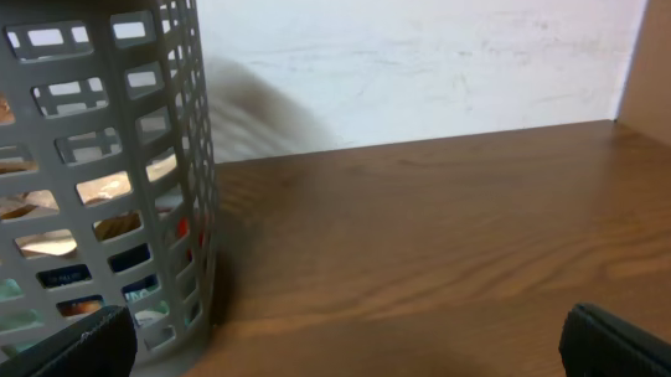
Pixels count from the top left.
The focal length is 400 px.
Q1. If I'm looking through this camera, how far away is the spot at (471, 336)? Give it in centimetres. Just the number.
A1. 30.4

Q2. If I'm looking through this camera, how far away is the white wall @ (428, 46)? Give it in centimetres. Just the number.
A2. 58.0

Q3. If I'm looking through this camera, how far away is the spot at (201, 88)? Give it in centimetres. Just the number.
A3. 32.9

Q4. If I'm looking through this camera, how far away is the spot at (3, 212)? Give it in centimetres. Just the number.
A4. 19.0

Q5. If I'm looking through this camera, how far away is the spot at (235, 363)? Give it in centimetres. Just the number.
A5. 30.1

